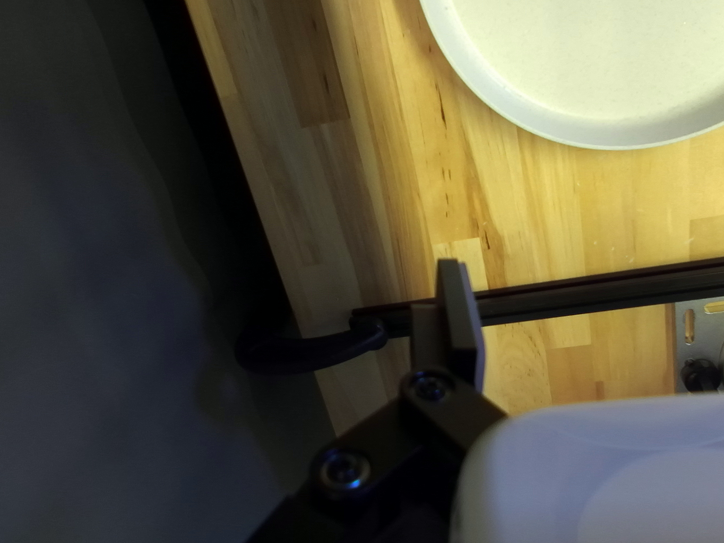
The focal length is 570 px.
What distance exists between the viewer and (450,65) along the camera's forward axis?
1.162ft

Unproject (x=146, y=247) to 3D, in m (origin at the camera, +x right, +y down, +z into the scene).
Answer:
(-0.165, -0.019, 0.446)

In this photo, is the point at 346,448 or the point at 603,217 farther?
the point at 603,217

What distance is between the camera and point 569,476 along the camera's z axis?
0.068m

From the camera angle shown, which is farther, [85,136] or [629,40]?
[85,136]

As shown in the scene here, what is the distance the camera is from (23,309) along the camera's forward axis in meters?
0.339

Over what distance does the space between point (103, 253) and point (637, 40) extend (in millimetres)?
371

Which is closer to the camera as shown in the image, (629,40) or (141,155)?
(629,40)

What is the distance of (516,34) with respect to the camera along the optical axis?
0.337m

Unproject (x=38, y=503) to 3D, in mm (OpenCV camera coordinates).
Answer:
(-182, 131, 328)

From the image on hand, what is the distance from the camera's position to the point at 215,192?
0.543 m

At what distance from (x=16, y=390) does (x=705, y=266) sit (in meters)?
0.440

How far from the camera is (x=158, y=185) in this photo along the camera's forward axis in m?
0.470

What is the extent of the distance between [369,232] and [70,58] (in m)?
0.236

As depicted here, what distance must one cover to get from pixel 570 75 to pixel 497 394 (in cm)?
25.3

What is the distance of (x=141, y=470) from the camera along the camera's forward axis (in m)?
0.404

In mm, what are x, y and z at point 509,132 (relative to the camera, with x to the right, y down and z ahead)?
(97, -91, 366)

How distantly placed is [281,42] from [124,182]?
164mm

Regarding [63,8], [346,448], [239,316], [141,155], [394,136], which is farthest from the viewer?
[239,316]

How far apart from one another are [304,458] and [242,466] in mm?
111

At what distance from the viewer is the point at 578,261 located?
398 millimetres

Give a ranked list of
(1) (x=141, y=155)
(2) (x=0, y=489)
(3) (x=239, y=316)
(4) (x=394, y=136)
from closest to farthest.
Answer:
1. (2) (x=0, y=489)
2. (4) (x=394, y=136)
3. (1) (x=141, y=155)
4. (3) (x=239, y=316)

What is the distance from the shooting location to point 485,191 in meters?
0.387
